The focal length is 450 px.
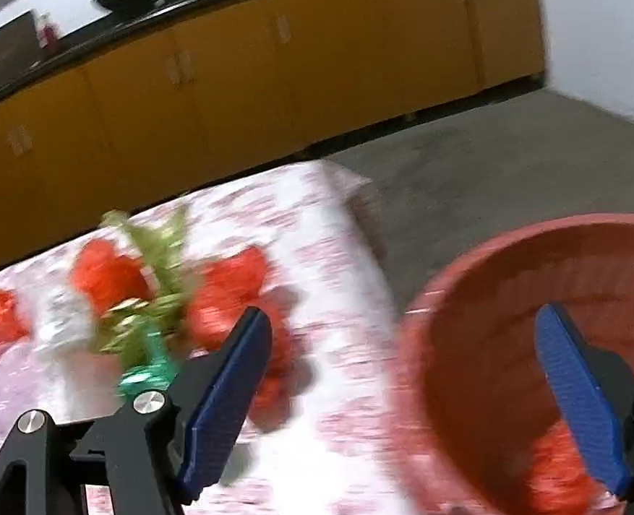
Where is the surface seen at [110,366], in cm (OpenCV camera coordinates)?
(-14.3, 7.7, 27.7)

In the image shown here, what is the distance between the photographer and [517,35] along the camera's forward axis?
1.627 meters

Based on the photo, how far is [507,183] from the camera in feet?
4.213

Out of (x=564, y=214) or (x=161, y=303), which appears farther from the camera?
(x=564, y=214)

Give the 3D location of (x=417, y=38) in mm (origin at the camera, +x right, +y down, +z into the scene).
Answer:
(380, -871, 1590)

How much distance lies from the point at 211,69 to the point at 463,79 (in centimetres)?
104.7

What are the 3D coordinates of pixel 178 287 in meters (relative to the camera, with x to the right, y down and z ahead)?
(-0.110, 0.026, 0.342)

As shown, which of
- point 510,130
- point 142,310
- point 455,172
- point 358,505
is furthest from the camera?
point 510,130

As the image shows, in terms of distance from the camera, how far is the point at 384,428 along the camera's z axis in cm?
22.7

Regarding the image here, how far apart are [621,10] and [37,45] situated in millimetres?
2614

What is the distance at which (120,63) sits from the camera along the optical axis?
1.458 meters

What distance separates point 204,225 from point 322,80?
1.328 m

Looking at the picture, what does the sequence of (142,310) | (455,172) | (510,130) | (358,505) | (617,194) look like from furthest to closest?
(510,130) → (455,172) → (617,194) → (142,310) → (358,505)

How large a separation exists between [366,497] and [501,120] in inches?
69.84

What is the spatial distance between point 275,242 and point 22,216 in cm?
182.6

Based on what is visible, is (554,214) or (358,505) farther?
(554,214)

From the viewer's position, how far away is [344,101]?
5.556ft

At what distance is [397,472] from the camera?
0.662 ft

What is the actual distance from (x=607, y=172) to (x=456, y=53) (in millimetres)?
849

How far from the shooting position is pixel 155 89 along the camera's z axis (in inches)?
60.57

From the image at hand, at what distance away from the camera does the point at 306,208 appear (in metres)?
0.450

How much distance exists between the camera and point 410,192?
141.0 cm

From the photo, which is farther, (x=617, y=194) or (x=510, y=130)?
(x=510, y=130)
